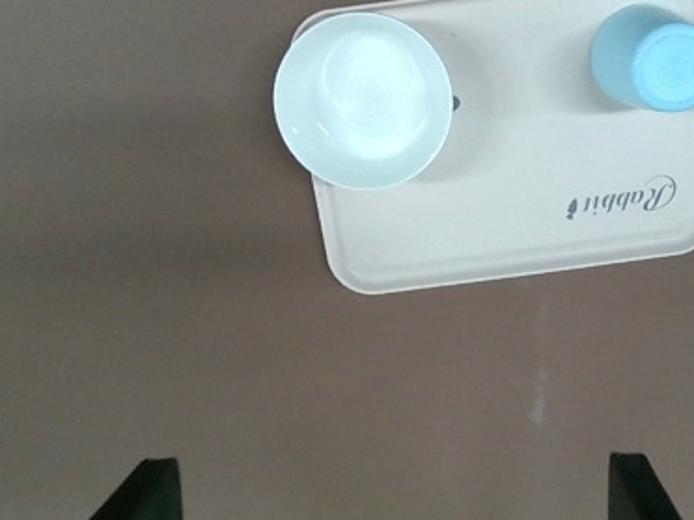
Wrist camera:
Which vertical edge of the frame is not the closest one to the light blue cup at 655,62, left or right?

left

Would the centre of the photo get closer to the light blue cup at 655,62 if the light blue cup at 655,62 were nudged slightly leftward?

yes

